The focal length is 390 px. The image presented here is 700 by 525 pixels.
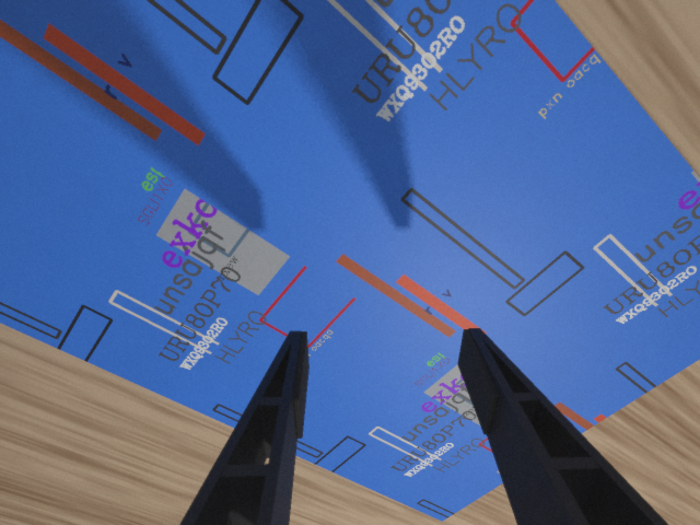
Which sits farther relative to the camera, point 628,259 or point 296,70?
point 628,259

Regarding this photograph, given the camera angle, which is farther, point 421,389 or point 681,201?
point 421,389

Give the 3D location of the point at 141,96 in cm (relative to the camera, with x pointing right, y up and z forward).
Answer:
(-5.1, 4.0, 9.6)

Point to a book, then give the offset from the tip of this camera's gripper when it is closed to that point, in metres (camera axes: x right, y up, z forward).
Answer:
(343, 216), offset (-0.010, 0.034, 0.018)

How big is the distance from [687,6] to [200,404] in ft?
0.65

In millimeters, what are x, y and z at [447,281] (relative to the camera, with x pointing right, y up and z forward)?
(31, -6, 125)

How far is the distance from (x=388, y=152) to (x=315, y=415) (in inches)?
4.10

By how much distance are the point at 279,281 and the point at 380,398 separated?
63 millimetres

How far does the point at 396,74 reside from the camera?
0.10m

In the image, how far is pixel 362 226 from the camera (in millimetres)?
115

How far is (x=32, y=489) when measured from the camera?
0.676 feet

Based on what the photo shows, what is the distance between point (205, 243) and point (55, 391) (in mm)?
120

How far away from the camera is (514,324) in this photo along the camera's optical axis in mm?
134

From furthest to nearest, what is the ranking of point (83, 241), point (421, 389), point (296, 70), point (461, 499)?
point (461, 499), point (421, 389), point (83, 241), point (296, 70)

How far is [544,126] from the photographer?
0.10 m

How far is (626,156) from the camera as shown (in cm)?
10.7

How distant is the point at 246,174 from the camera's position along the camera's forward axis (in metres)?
0.11

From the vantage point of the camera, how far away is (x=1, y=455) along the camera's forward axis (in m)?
0.19
